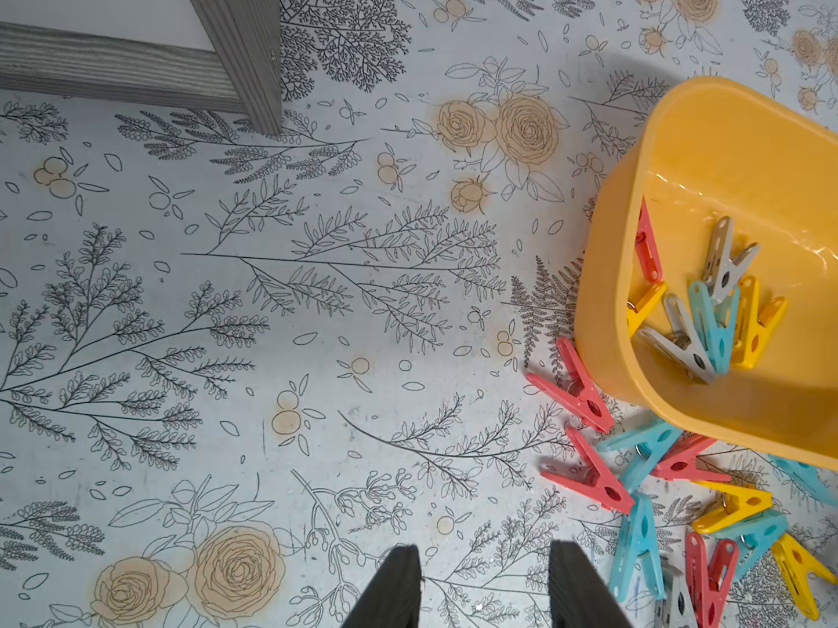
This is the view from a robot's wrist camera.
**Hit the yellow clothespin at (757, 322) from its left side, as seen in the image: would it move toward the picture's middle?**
no

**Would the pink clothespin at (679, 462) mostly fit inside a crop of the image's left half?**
no

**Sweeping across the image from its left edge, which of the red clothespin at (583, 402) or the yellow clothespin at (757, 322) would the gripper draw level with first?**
the red clothespin

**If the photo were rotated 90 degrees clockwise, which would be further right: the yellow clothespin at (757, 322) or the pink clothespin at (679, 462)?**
the yellow clothespin

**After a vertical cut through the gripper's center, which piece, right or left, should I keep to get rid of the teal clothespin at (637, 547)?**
left

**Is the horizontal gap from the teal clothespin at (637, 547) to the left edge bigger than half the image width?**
yes

